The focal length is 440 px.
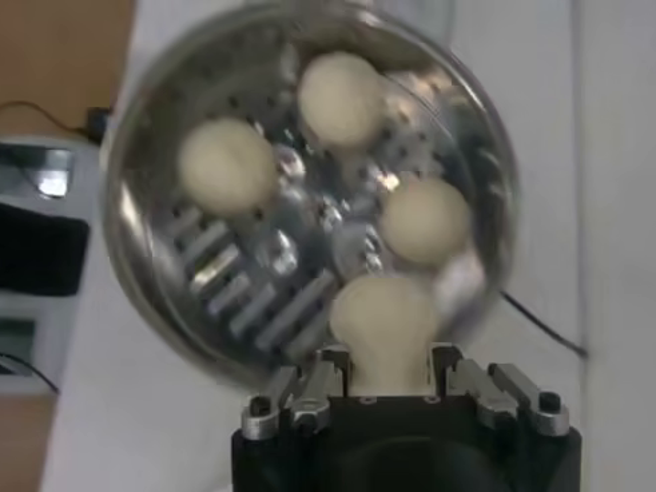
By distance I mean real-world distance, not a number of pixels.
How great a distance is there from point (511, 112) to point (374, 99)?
0.30 meters

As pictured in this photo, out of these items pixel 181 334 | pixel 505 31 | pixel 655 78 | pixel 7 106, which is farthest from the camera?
pixel 7 106

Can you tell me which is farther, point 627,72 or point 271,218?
point 627,72

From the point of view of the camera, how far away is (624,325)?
0.48m

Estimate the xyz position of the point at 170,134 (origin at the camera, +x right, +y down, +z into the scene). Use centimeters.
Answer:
(-12.7, -9.1, 37.3)

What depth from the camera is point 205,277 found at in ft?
1.22

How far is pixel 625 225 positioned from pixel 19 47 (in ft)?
5.32

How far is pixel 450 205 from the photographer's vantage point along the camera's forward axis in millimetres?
344

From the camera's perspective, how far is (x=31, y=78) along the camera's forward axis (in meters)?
1.35

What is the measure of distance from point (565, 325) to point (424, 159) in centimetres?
30.5

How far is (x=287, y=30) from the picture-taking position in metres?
0.35

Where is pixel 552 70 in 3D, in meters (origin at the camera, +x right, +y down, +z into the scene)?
(0.315, -0.247, 0.592)

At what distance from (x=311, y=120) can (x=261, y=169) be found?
0.06 meters

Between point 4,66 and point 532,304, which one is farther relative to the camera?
point 4,66

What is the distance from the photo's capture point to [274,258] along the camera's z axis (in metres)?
0.38

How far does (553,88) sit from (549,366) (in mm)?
376

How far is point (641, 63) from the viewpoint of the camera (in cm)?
50.3

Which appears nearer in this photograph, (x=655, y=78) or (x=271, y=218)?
(x=271, y=218)

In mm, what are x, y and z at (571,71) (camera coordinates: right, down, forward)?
(344, -247, 594)

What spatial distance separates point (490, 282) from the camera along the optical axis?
32.5 cm

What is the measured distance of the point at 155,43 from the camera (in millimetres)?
575

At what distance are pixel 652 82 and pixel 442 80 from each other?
330mm

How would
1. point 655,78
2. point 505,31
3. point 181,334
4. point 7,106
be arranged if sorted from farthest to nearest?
point 7,106 > point 505,31 > point 655,78 > point 181,334
